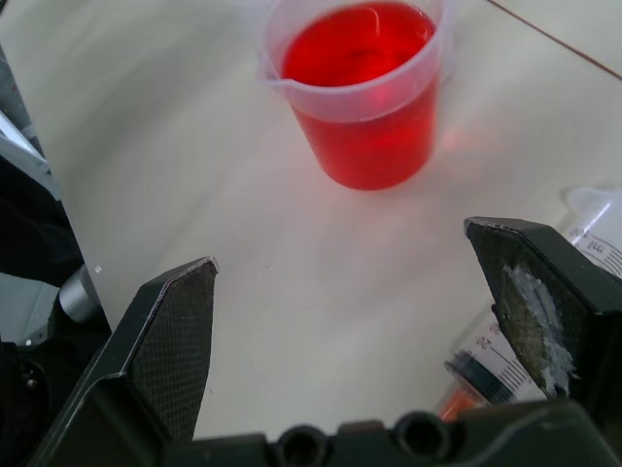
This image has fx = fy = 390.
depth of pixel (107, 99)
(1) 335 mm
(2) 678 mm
1

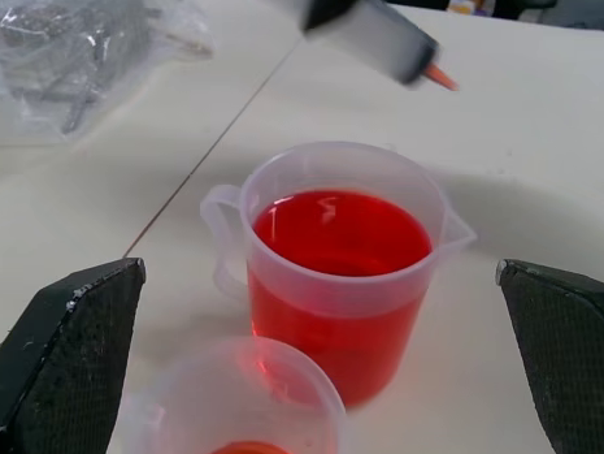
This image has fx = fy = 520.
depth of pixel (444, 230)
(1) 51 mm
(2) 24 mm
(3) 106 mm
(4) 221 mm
4

